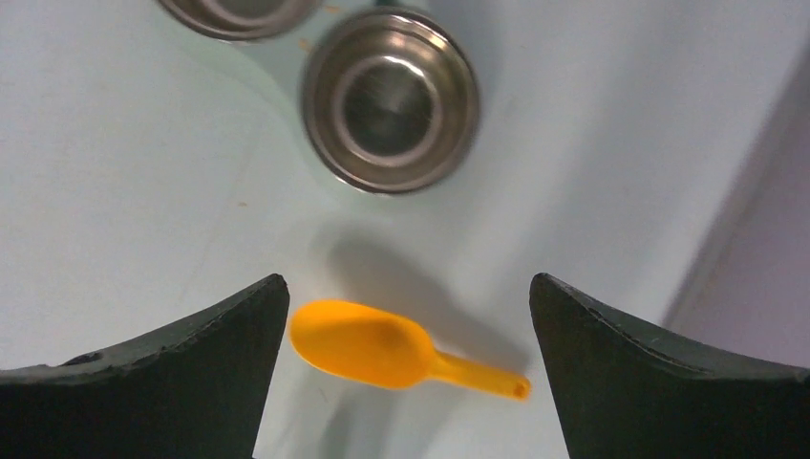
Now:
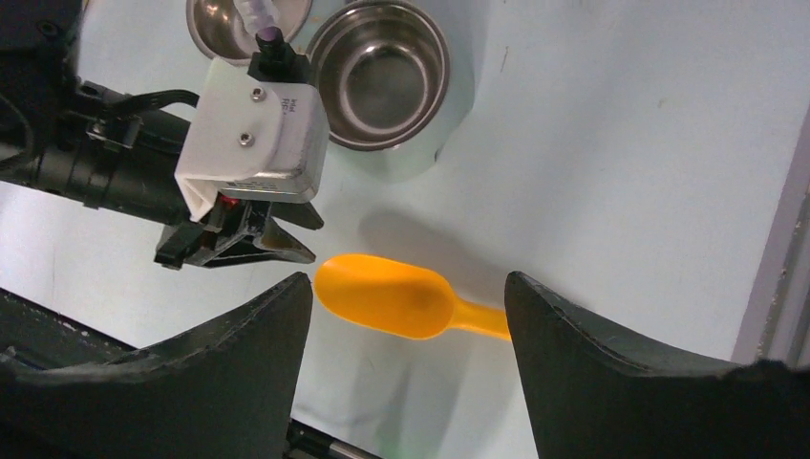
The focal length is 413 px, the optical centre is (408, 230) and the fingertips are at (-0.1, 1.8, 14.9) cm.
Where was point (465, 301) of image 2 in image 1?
[441, 352]
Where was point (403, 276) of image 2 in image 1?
[380, 320]
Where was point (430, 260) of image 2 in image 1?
[408, 307]
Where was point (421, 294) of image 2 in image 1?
[398, 338]
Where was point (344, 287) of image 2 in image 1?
[315, 329]
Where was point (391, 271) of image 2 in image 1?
[367, 314]
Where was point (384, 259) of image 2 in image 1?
[361, 306]
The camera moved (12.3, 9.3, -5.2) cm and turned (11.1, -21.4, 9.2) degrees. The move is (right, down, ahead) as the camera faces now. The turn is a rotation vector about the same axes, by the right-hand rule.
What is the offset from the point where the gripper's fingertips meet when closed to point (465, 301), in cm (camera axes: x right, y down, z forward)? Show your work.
Match in image 1: (441, 352)
Lens distortion: small
Without the rotation = (441, 352) rotated by (-11.1, 21.4, -9.2) degrees = (652, 446)
Disparity in x = 652 − 465 = 187 px
Pixels from centre = 652 − 408 = 244 px
Depth = (focal length × move right − pixels from centre × move ahead) ÷ disparity = (413 × 12.3 − 244 × (-5.2)) ÷ 187 = (5079.9 − (-1268.8)) ÷ 187 = 6348.7 ÷ 187 = 34.0 cm
Right of the camera = (x − centre x) × depth ÷ focal length = (465 − 408) × 34.0 ÷ 413 = 4.7 cm
Down from the camera = (y − centre y) × depth ÷ focal length = (301 − 230) × 34.0 ÷ 413 = 5.8 cm
From the fingertips = (right, down, depth) − fingertips = (4.7, 5.8, 34.0) − (-0.1, 1.8, 14.9) = (4.8, 4.0, 19.1) cm
Is that point where the fingertips would close? no
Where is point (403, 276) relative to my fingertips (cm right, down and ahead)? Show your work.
Match in image 1: (380, 320)
Lens distortion: small
Without the rotation = (380, 320) rotated by (-11.1, 21.4, -9.2) degrees = (566, 407)
Disparity in x = 566 − 403 = 163 px
Pixels from centre = 566 − 408 = 158 px
Depth = (focal length × move right − pixels from centre × move ahead) ÷ disparity = (413 × 12.3 − 158 × (-5.2)) ÷ 163 = (5079.9 − (-821.6)) ÷ 163 = 5901.5 ÷ 163 = 36.2 cm
Right of the camera = (x − centre x) × depth ÷ focal length = (403 − 408) × 36.2 ÷ 413 = -0.4 cm
Down from the camera = (y − centre y) × depth ÷ focal length = (276 − 230) × 36.2 ÷ 413 = 4.0 cm
From the fingertips = (right, down, depth) − fingertips = (-0.4, 4.0, 36.2) − (-0.1, 1.8, 14.9) = (-0.3, 2.2, 21.3) cm
Is that point where the fingertips would close? no
